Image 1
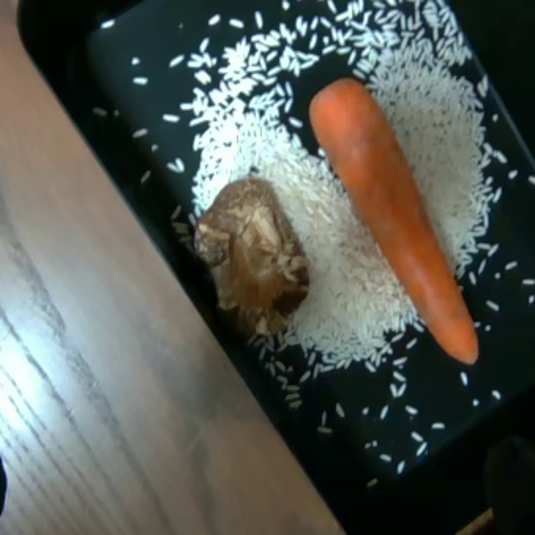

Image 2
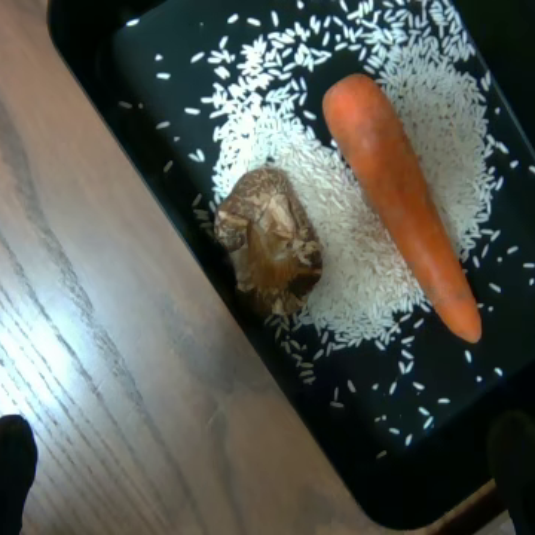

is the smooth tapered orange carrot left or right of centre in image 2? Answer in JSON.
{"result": "right"}
